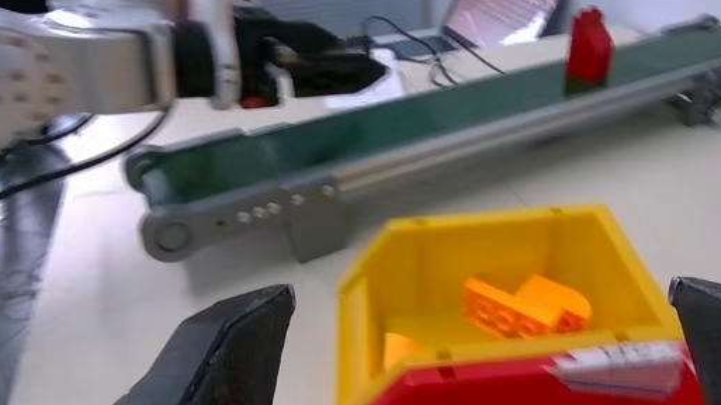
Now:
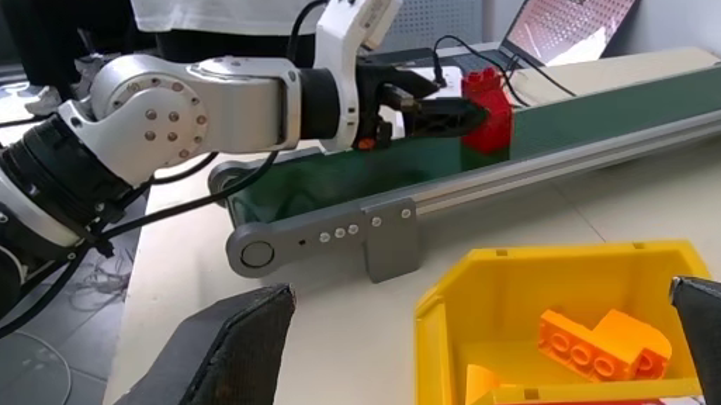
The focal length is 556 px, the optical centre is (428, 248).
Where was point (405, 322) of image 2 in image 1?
[329, 299]
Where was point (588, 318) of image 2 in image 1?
[509, 284]
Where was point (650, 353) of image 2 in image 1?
[569, 314]
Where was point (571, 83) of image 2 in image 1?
[500, 62]
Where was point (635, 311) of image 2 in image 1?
[556, 275]
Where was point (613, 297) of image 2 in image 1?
[533, 262]
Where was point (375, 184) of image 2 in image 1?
[296, 163]
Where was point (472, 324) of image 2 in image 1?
[397, 297]
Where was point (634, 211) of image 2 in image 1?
[561, 183]
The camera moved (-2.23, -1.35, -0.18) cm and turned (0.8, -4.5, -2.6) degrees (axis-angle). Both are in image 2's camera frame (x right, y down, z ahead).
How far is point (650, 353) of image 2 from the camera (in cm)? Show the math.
Match in image 1: (569, 314)
Lens distortion: small
Corrected for the turn = (569, 314) rotated by (-0.8, 4.5, 2.6) degrees = (613, 331)
Shift in x = 613 - 650 = -37 px
Pixels from centre = 613 - 428 = 185 px
Depth = (focal length * move right - pixels from centre * move ahead) / shift = (556 * (-2.23) - 185 * (-0.18)) / (-37) = (-1239.88 - (-33.3)) / (-37) = -1206.58 / (-37) = 32.6 cm
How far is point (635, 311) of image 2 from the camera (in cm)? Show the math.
Match in image 1: (556, 275)
Lens distortion: small
Corrected for the turn = (556, 275) rotated by (-0.8, 4.5, 2.6) degrees = (601, 290)
Shift in x = 601 - 635 = -34 px
Pixels from centre = 601 - 428 = 173 px
Depth = (focal length * move right - pixels from centre * move ahead) / shift = (556 * (-2.23) - 173 * (-0.18)) / (-34) = (-1239.88 - (-31.14)) / (-34) = -1208.74 / (-34) = 35.6 cm
